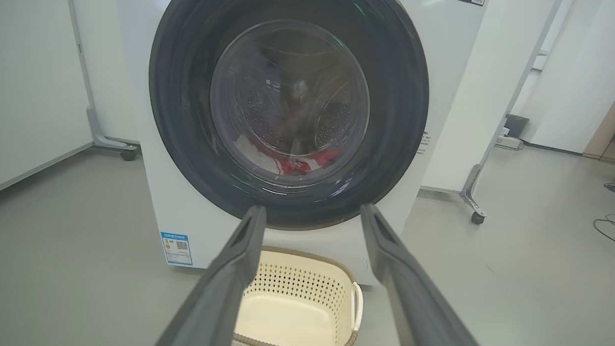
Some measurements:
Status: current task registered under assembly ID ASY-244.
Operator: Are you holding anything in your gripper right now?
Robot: No, my gripper's fingers are apart with nothing held between them.
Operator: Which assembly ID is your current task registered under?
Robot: ASY-244
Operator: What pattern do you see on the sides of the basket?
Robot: The basket's sides have rows of small holes.
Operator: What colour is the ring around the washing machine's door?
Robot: The ring around the door is black.
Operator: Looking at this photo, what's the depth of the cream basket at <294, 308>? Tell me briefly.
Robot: The camera is separated from the cream basket at <294, 308> by 57.3 cm.
